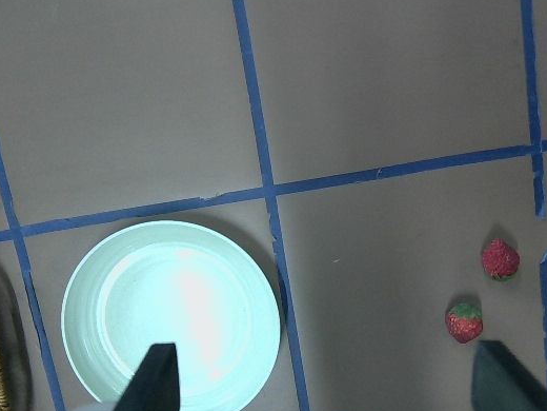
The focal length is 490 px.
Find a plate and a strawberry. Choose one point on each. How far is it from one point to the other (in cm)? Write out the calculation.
Plate: at (162, 280), depth ≈ 45.5 cm
Strawberry: at (462, 319), depth ≈ 43.6 cm
Difference across the image ≈ 27.2 cm
Depth difference = 45.5 - 43.6 = 1.9 cm
Straight-line distance = √(difference across the image² + depth difference²) = √(27.2² + 1.9²) = 27.3 cm
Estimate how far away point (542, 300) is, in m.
0.458
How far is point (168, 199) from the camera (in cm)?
44.6
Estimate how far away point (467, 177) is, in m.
0.438
